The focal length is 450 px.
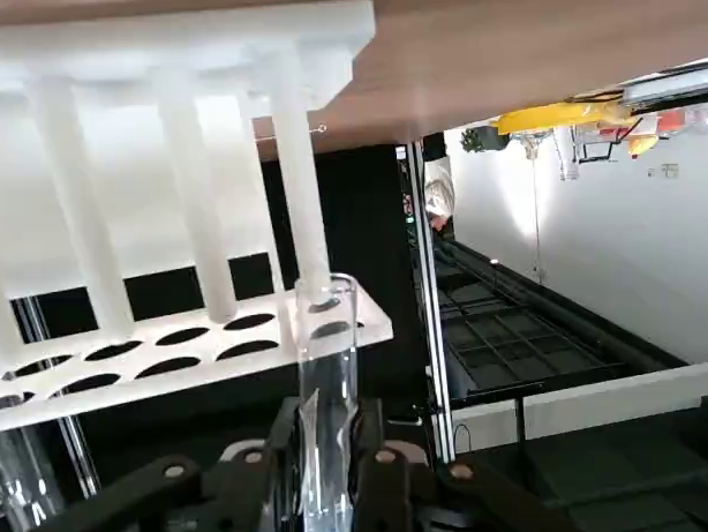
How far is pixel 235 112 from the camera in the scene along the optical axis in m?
0.15

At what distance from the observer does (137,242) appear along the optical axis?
15.6 centimetres

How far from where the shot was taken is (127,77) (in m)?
0.11

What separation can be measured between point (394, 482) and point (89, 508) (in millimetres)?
63

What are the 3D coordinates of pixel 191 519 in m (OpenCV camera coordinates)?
(-0.029, 0.046, 0.079)

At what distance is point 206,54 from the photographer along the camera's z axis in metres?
0.11

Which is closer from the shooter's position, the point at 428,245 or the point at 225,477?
the point at 225,477

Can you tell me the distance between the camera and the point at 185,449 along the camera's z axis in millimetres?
1423

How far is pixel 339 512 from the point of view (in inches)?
5.45

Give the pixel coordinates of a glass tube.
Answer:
(323, 386)

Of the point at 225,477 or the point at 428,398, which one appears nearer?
the point at 225,477

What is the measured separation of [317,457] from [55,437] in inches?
61.56

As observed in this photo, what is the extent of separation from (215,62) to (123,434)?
156.4 centimetres

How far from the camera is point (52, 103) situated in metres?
0.11

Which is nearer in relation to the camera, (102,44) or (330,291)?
(102,44)

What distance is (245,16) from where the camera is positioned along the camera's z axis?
0.330 feet

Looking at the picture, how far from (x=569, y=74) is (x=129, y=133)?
28.4cm

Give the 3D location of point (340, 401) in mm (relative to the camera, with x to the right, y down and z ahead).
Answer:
(-4, 41, 134)
